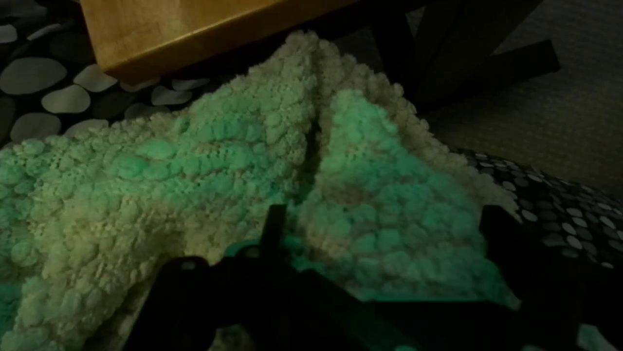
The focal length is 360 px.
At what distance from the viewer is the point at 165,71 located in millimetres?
241

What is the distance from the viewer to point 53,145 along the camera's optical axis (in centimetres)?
20.2

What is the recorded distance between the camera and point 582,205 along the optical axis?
0.971 feet

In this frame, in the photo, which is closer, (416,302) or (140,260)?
(416,302)

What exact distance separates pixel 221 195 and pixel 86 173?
0.08m

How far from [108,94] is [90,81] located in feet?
0.07

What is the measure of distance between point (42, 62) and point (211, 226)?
0.764 ft

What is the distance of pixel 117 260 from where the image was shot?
0.542 feet

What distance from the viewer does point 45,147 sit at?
0.654 ft

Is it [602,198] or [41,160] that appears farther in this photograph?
[602,198]

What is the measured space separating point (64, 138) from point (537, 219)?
12.63 inches

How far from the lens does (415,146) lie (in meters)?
0.25

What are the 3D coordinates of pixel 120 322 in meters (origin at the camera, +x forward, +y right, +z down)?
(0.172, -0.093, 0.071)

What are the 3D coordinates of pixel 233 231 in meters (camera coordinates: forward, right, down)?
(0.179, -0.040, 0.028)

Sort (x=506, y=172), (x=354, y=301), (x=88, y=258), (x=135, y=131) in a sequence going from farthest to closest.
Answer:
(x=506, y=172), (x=135, y=131), (x=88, y=258), (x=354, y=301)

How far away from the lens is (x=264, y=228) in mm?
133

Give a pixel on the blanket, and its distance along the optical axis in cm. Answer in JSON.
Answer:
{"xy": [233, 131], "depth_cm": 19.8}

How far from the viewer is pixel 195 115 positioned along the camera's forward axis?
8.12 inches
